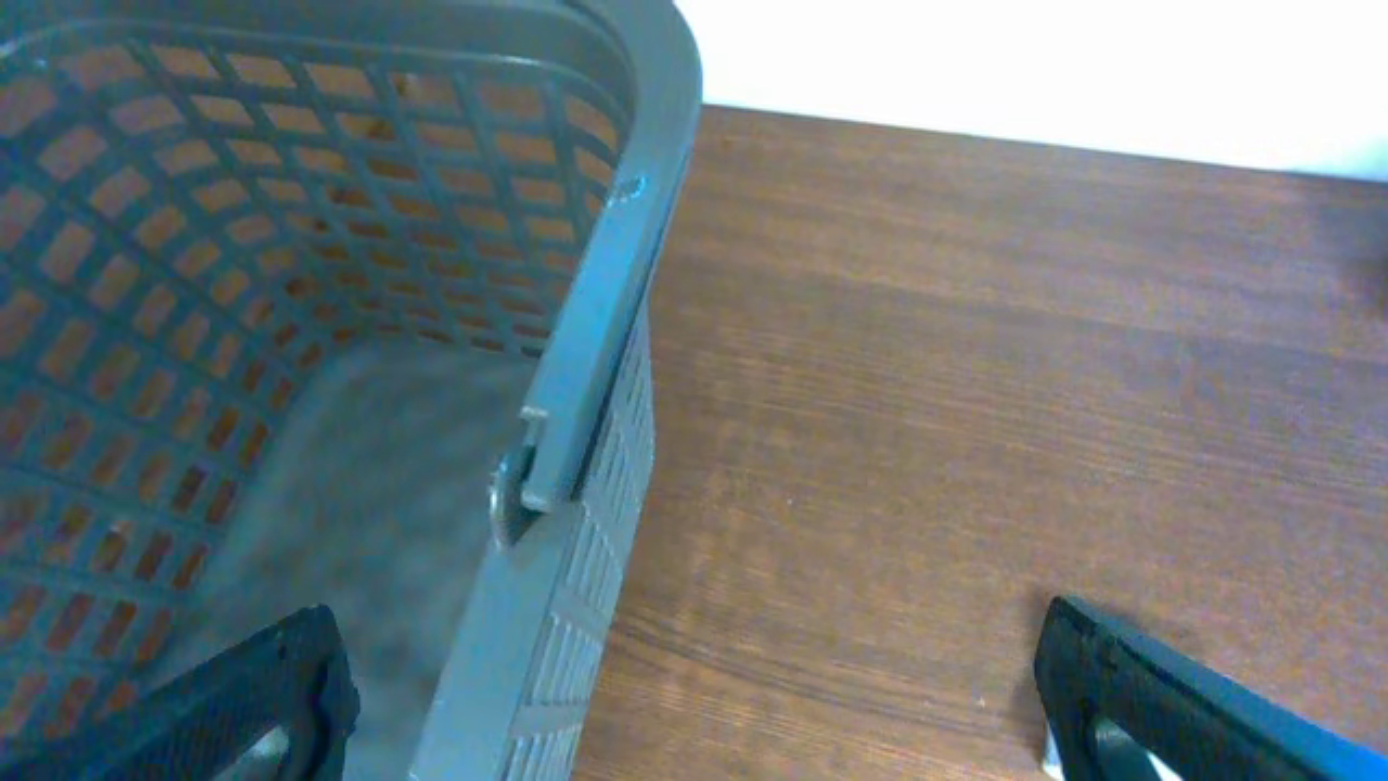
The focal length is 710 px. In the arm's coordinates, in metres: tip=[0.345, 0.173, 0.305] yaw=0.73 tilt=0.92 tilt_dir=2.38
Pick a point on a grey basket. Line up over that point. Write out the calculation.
Grey basket: pixel (588, 391)
Going straight down, the gripper lands at: (749, 718)
Offset right in the image ≈ -0.027 m
Offset up in the image ≈ 0.057 m
Image right, in the arm's axes = (cos(yaw), sin(yaw)) = (cos(0.73), sin(0.73)) = (0.745, 0.667)
Image up, in the arm's axes = (-sin(yaw), cos(yaw)) = (-0.667, 0.745)
Move = offset right × image right + offset up × image up = -0.027 × (0.745, 0.667) + 0.057 × (-0.667, 0.745) = (-0.058, 0.024) m
Target = tip + move = (0.345, 0.173) + (-0.058, 0.024) = (0.287, 0.197) m
Length of the move = √((-0.058)² + 0.024²) = 0.063 m
Lined up to begin with (within 0.02 m)? 0.063 ≥ 0.02, so no
